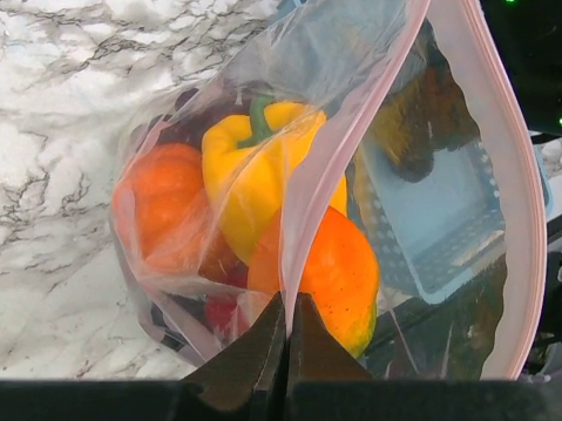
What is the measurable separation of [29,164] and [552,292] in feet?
1.723

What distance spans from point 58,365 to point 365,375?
1.104 ft

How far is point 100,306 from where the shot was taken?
36.3cm

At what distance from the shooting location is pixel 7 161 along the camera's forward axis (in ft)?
1.137

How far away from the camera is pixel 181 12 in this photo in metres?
0.407

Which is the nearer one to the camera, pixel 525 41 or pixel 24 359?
pixel 525 41

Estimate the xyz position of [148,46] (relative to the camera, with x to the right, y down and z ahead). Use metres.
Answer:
(-0.108, -0.134, 0.394)

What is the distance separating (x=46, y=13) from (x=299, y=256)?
0.335 meters

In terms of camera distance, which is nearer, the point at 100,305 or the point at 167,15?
the point at 100,305

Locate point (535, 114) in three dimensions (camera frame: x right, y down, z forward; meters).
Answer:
(0.154, -0.058, 0.270)

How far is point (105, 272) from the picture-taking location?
366 millimetres

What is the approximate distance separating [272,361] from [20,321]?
31.9 cm

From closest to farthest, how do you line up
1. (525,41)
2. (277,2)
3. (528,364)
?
1. (525,41)
2. (277,2)
3. (528,364)

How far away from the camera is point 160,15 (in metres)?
0.400

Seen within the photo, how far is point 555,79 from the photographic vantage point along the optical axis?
251 millimetres

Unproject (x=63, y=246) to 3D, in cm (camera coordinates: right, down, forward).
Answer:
(-16.3, 2.8, 35.6)

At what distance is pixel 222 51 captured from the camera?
0.420 m

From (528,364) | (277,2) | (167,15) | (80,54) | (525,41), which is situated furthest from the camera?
(528,364)

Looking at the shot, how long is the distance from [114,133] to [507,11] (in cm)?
28.9

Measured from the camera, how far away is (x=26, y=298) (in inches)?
13.52

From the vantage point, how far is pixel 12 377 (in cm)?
33.5

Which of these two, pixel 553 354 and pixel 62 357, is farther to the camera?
pixel 553 354

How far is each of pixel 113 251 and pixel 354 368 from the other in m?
0.323
